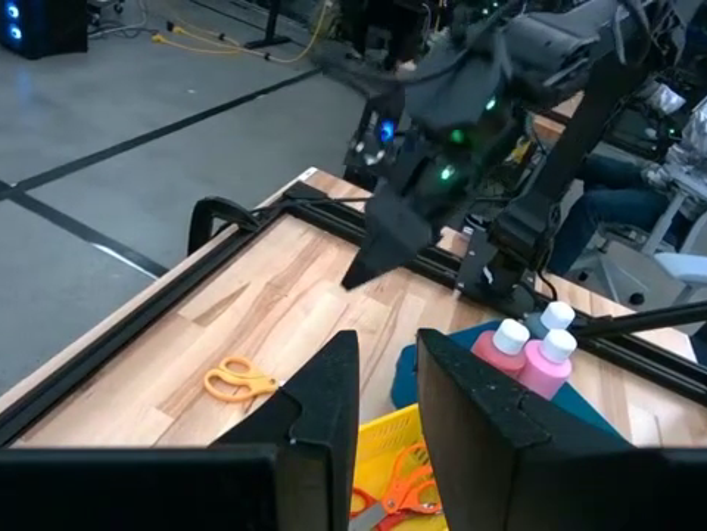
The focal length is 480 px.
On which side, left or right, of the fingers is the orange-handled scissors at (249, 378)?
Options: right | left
left
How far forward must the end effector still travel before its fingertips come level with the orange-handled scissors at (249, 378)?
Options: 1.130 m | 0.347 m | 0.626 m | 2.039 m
0.347 m
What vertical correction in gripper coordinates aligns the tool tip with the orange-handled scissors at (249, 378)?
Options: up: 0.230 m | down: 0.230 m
down: 0.230 m
